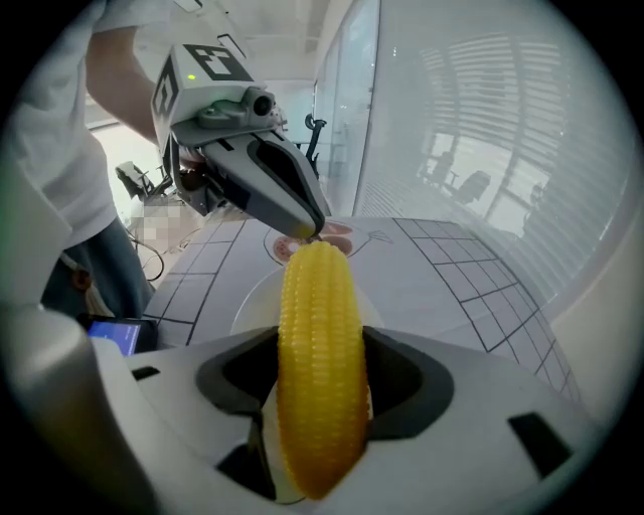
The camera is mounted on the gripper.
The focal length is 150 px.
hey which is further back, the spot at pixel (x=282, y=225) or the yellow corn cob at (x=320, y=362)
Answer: the spot at pixel (x=282, y=225)
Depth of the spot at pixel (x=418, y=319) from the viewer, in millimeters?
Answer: about 134mm
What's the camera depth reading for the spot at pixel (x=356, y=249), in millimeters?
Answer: about 217mm
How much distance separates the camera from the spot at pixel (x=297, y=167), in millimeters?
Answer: about 124mm
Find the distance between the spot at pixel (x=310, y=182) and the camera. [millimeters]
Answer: about 126mm
